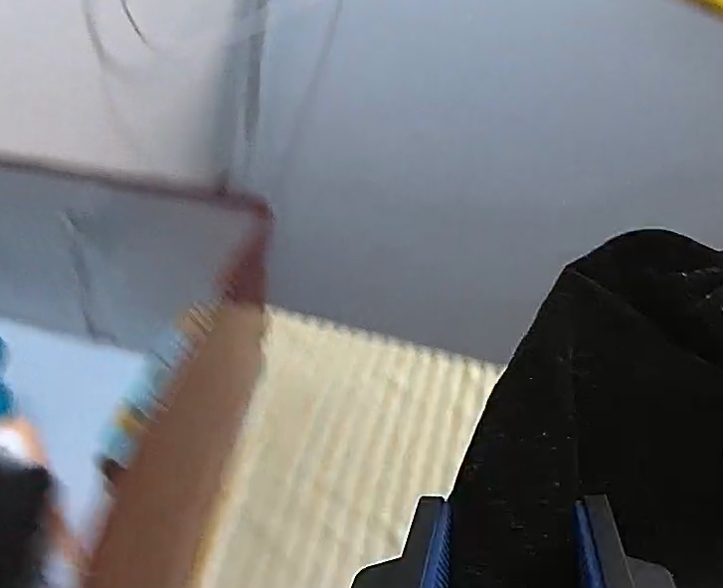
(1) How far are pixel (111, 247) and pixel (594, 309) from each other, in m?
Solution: approx 0.234 metres
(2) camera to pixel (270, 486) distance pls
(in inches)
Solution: 10.3 inches from the camera.
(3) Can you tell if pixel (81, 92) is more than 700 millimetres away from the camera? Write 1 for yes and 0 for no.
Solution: 0
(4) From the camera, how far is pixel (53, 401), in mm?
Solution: That's 280 millimetres.
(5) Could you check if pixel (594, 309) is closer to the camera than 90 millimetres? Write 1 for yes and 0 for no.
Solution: 0
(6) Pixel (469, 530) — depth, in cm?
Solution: It's 10.5 centimetres away.
